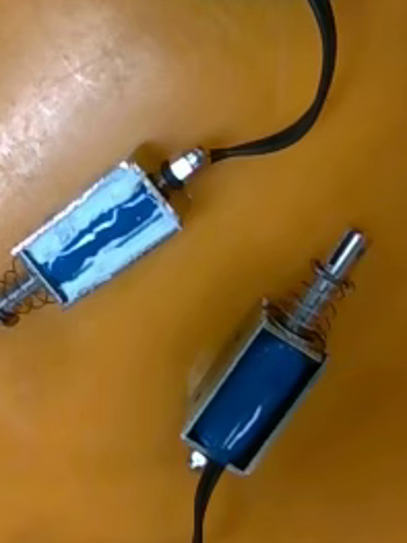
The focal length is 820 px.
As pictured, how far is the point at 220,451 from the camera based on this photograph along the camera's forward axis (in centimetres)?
16.1

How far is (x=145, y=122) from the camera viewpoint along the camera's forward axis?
0.513 feet

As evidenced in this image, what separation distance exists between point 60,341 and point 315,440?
5.6cm

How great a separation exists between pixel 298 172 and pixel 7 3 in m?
0.065

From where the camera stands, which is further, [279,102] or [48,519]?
[48,519]

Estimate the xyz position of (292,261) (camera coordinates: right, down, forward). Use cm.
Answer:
(1.7, -0.2, 16.2)

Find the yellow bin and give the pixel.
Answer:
(19, 116)

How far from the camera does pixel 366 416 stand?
0.169 meters

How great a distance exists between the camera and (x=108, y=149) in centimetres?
15.8

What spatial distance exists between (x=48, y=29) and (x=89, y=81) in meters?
0.013

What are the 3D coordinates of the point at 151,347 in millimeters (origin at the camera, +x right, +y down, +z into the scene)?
(-11, 15, 168)

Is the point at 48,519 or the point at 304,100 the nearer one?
the point at 304,100

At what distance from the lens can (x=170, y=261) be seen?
0.163 metres

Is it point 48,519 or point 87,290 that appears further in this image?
point 48,519

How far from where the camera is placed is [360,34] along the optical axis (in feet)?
0.493

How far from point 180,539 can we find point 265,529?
18 mm

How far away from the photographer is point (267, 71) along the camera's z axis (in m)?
0.153

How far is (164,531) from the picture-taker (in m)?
0.178
